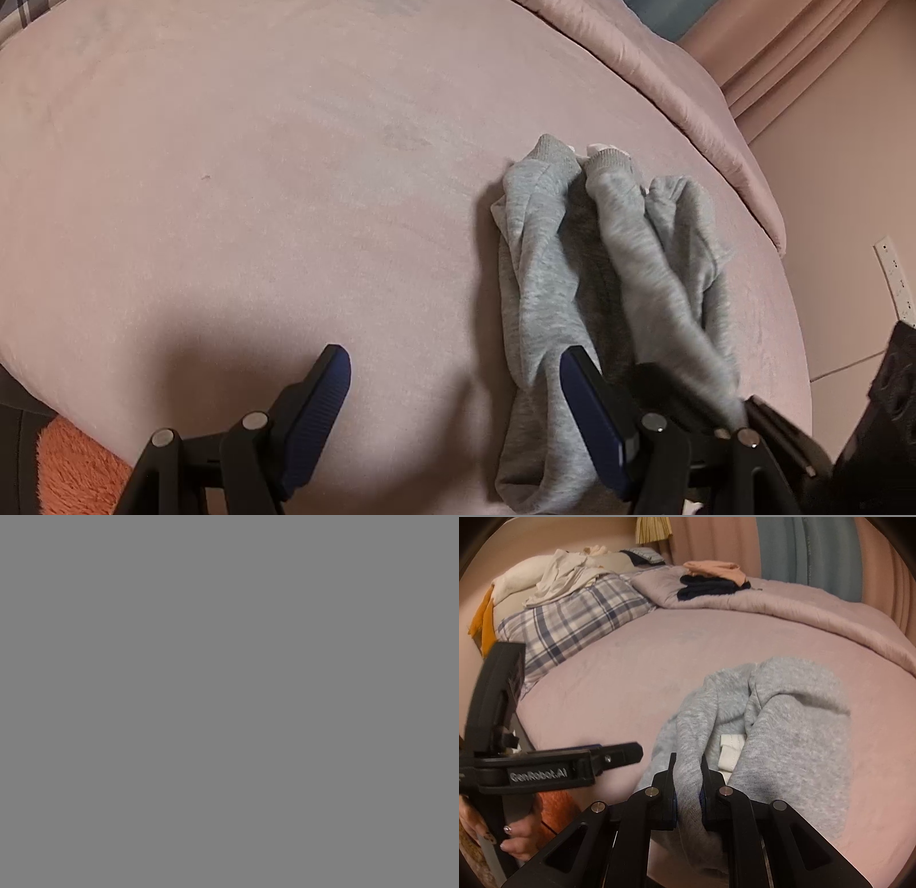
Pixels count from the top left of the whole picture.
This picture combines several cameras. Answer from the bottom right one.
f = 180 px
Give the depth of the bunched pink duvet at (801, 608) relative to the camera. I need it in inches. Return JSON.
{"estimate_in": 16.0}
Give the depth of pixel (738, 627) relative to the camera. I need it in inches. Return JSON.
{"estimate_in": 17.1}
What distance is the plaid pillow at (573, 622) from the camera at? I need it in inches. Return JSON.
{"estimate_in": 18.4}
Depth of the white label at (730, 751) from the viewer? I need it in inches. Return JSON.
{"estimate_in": 5.3}
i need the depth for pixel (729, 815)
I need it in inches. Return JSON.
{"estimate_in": 2.5}
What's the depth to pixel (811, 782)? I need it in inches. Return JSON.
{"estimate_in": 4.1}
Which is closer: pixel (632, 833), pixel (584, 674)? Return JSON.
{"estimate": "pixel (632, 833)"}
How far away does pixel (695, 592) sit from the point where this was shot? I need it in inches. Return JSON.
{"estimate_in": 23.2}
